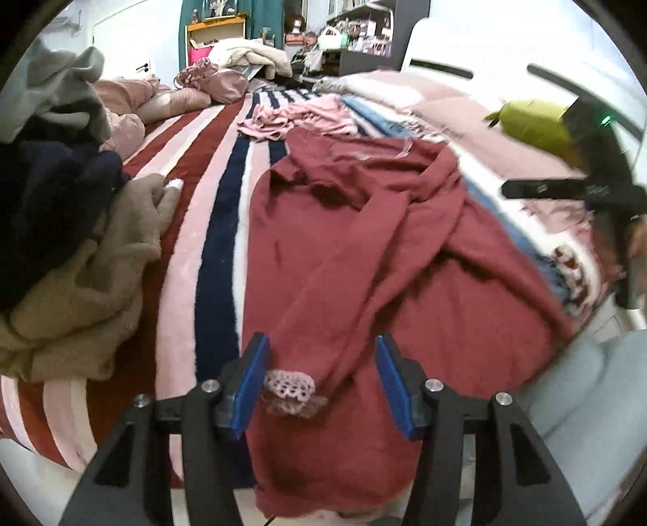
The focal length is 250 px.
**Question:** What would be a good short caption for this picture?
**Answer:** Robot gripper over laundry on a bed

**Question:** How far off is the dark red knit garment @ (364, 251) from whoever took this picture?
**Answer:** 17.2 centimeters

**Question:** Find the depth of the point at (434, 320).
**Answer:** 17.1 centimeters

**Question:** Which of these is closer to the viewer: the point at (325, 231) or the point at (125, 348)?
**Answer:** The point at (125, 348)

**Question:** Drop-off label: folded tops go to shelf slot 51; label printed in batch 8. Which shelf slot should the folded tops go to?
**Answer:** The folded tops should go to shelf slot 51.

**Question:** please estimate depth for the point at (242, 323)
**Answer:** 16.6 centimeters

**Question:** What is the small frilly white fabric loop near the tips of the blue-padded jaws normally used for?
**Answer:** Tying back hair

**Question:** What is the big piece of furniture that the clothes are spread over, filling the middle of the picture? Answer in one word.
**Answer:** Bed

